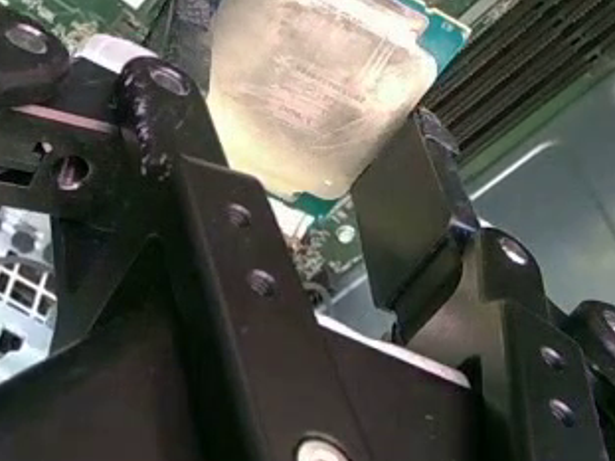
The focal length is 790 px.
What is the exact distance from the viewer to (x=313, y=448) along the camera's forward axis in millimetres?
66

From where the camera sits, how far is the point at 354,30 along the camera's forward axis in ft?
0.449

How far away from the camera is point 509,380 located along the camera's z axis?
0.092m

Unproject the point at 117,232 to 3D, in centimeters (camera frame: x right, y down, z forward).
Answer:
(-2.5, 0.0, 10.2)

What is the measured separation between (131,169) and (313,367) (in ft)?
0.135

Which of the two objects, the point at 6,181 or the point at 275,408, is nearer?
the point at 275,408

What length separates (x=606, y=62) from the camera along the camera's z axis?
27.8 centimetres

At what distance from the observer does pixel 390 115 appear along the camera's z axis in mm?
149

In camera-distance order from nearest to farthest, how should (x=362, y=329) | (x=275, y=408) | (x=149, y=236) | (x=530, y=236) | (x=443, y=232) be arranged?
(x=275, y=408) → (x=149, y=236) → (x=443, y=232) → (x=530, y=236) → (x=362, y=329)

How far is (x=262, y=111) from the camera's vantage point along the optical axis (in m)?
0.147

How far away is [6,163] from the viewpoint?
100 mm

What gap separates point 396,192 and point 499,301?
4.4 cm

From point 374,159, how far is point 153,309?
84 millimetres

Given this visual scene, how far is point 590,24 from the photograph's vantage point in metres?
0.264

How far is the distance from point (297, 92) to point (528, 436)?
8.0 centimetres

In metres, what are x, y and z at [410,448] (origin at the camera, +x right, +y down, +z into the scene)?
(0.010, 0.022, 0.083)

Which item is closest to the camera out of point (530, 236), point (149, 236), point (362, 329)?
point (149, 236)

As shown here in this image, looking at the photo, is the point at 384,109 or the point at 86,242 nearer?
the point at 86,242

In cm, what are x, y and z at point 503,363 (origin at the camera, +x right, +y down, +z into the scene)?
(2.2, 1.5, 9.5)

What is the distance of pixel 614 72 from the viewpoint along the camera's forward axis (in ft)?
0.926

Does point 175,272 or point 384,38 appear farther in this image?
point 384,38

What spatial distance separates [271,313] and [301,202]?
0.087 meters

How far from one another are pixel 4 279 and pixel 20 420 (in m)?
0.274
